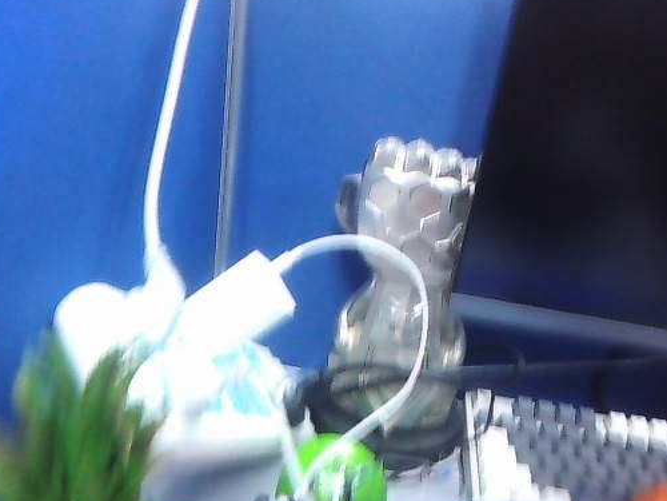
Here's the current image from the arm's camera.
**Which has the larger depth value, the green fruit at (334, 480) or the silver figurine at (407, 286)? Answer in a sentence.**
Between the green fruit at (334, 480) and the silver figurine at (407, 286), the more distant from the lens is the silver figurine.

